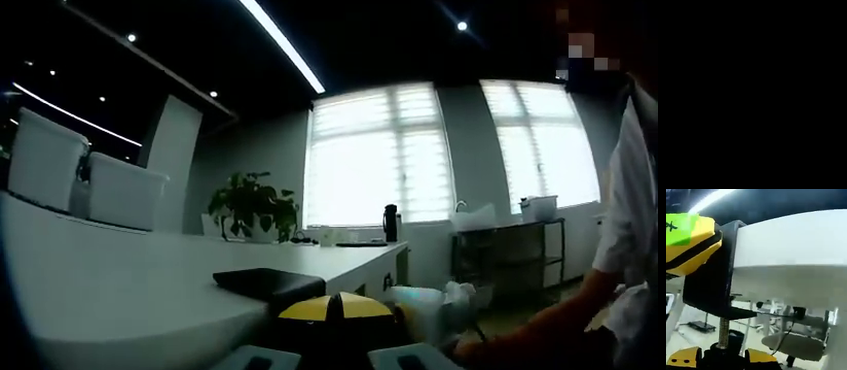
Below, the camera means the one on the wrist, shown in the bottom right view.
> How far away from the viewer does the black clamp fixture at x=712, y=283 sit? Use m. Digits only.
0.068
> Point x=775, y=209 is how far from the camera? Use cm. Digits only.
269.8
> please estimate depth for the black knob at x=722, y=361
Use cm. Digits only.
8.1
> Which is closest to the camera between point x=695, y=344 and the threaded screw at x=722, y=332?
threaded screw at x=722, y=332
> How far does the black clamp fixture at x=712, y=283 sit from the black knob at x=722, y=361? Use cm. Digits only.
6.3
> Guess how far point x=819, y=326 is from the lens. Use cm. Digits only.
102.0
